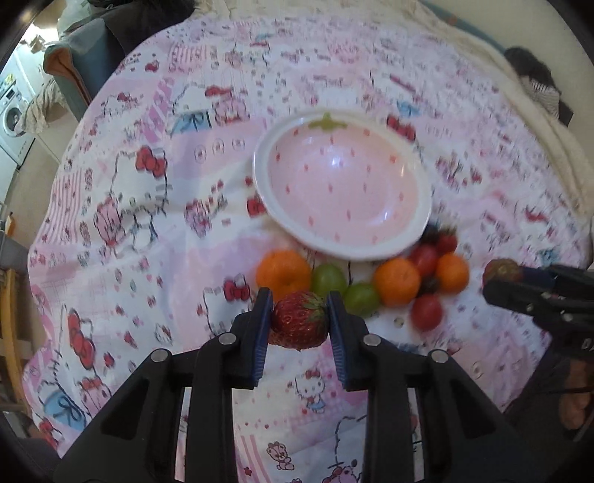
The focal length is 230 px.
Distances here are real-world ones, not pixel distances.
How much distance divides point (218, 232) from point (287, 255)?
72 millimetres

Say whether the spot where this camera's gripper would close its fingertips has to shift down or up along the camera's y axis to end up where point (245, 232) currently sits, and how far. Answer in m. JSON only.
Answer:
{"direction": "up", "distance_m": 0.040}

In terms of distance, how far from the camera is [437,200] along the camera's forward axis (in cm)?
23.8

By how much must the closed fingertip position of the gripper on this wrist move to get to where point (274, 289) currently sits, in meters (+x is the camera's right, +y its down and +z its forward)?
(-0.017, 0.003, 0.034)

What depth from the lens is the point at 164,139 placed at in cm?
21.6

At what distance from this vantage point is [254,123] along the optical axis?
24.3 centimetres

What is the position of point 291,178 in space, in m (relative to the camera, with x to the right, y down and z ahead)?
(-0.008, -0.064, 0.240)

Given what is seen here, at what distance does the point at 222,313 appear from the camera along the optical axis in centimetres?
17.0

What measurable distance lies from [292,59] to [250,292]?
0.406 metres

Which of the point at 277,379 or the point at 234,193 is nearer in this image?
the point at 277,379

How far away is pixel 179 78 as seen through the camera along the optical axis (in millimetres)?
269

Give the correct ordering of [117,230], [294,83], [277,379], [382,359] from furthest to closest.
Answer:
[294,83] → [117,230] → [277,379] → [382,359]

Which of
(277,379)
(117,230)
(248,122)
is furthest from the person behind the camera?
(248,122)

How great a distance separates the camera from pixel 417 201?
0.231 m

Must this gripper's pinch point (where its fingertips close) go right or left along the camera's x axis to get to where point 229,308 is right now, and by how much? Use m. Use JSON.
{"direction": "left", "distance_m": 0.055}

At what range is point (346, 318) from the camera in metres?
0.093

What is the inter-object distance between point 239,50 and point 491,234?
1.747ft

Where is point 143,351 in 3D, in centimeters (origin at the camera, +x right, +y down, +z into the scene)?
(-13.3, 9.6, 14.4)

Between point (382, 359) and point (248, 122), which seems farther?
point (248, 122)

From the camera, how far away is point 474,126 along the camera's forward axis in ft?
0.989

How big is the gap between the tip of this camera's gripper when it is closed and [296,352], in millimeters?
70

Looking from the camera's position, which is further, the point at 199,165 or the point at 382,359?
the point at 199,165

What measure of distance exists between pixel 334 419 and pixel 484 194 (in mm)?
348

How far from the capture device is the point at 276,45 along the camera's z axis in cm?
34.9

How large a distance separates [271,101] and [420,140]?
0.215m

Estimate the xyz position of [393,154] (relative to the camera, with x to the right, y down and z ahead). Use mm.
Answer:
(121, -107, 261)

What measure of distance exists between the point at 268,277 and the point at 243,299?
3.7 cm
